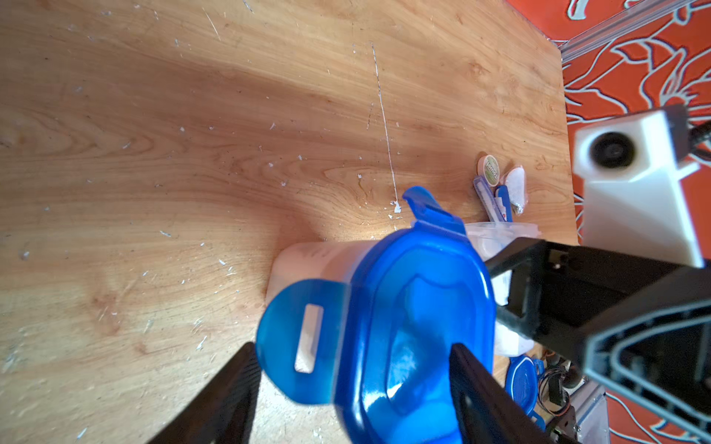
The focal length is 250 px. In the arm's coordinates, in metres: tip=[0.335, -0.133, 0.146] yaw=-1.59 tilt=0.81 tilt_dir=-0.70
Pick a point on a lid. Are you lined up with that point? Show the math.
Lid: pixel (379, 355)
Going straight down, the gripper lands at: (359, 355)
Error right in the picture ~ 0.003 m
Error up in the picture ~ 0.002 m
Picture right, in the arm's axes = (cos(yaw), sin(yaw)) = (cos(-1.59), sin(-1.59)) = (-0.019, -1.000)
Picture up, in the arm's axes = (-sin(yaw), cos(yaw)) = (1.000, -0.019)
Move = error right * picture right + error up * picture up = 0.003 * (-0.019, -1.000) + 0.002 * (1.000, -0.019) = (0.002, -0.003) m
New position = tip + move = (0.335, -0.133) + (0.002, -0.003) = (0.337, -0.136) m
Length of the move = sqrt(0.002**2 + (-0.003)**2) = 0.004 m
Lined up (within 0.02 m)? 0.004 < 0.02, so yes
